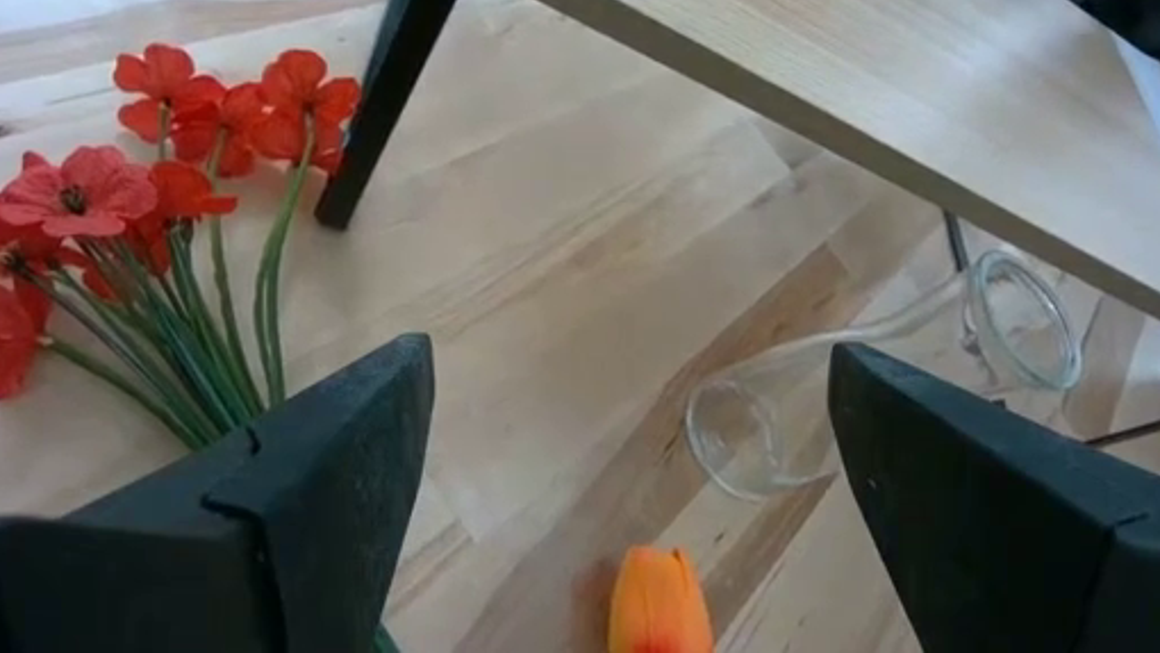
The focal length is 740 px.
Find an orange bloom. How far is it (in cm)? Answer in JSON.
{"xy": [665, 604], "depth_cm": 25.0}
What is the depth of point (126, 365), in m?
0.23
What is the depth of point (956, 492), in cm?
7.8
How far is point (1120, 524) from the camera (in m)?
0.06
